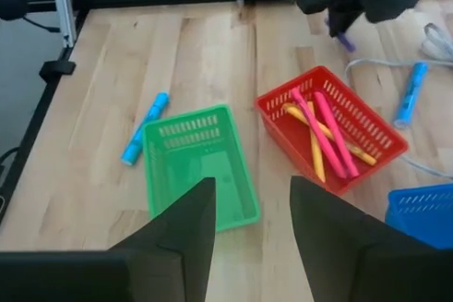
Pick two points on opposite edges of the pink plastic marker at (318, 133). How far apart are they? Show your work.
Physical size ≈ 12.9 cm
Endpoints: (293, 89), (343, 177)
Apparent size = √((343 - 293)² + (177 - 89)²) = 101 px
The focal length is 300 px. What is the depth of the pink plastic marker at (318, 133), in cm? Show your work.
Depth = focal length · physical size / apparent size = 300 · 12.9 / 101 = 38.3 cm
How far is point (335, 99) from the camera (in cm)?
40.0
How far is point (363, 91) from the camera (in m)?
0.443
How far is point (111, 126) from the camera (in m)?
0.449
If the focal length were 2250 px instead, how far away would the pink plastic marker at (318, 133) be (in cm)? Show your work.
Depth = focal length · physical size / apparent size = 2250 · 12.9 / 101 = 287.4 cm
